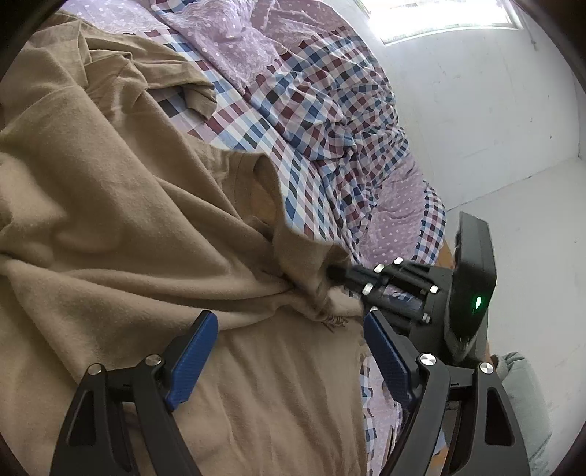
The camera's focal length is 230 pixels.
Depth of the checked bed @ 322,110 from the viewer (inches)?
About 17.2 inches.

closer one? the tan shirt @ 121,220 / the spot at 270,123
The tan shirt @ 121,220.

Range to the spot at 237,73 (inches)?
About 11.5 inches.

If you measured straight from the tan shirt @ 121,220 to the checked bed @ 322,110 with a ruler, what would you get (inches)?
About 19.6 inches.

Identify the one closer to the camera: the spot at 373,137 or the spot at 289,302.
The spot at 289,302.

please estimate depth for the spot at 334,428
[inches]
About 8.0 inches.

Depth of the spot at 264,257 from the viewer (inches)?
About 7.4 inches.

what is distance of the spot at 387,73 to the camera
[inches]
About 29.1 inches.

